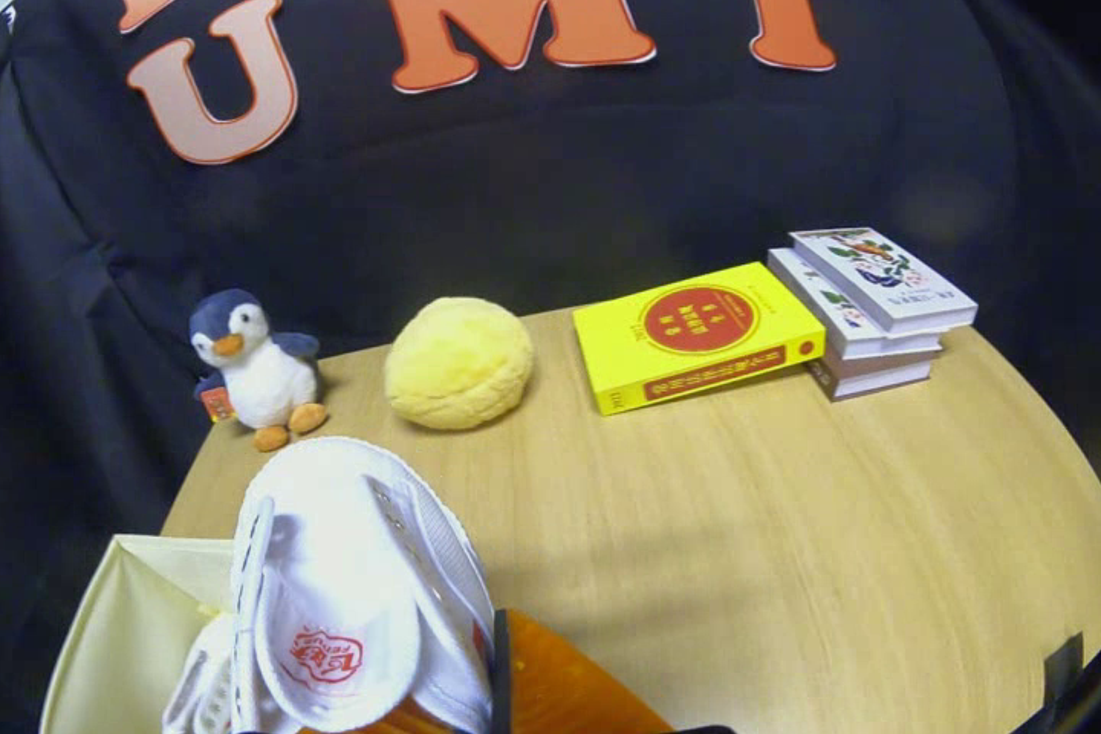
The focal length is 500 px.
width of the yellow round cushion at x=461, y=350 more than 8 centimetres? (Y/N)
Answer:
Y
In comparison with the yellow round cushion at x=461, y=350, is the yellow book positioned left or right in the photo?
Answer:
right
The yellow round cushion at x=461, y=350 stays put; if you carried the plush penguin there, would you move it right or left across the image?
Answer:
right
